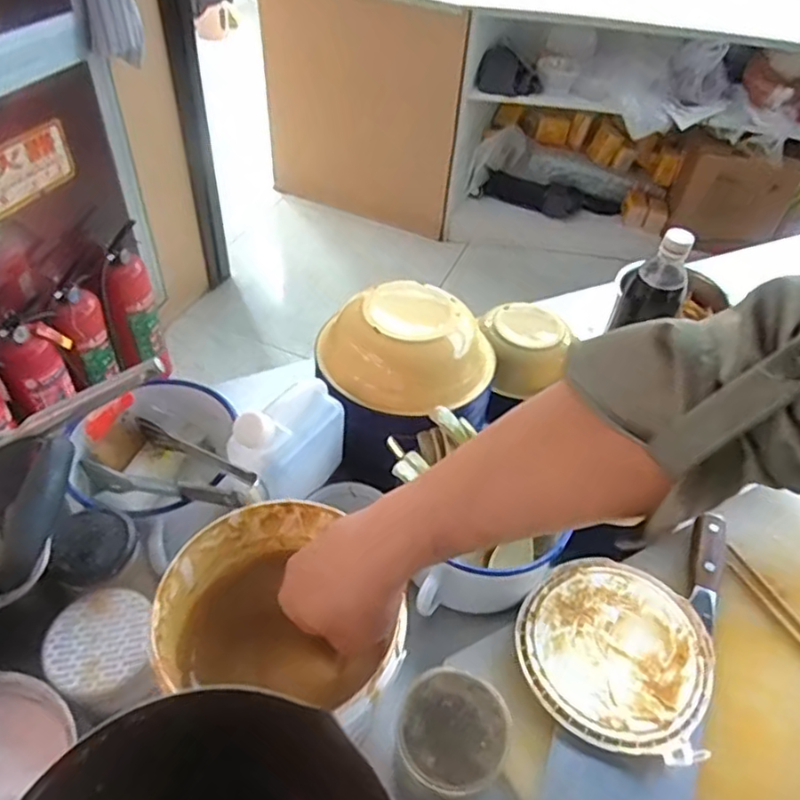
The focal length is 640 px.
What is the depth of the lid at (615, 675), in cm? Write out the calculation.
Opposite edges: (614, 561), (615, 754)
Physical span: about 17.4 cm
Span in the image = sqrt((615 - 614)^2 + (754 - 561)^2) = 193 px
Depth = focal length * physical span / span in the image = 640 * 17.4 / 193 = 57.7 cm
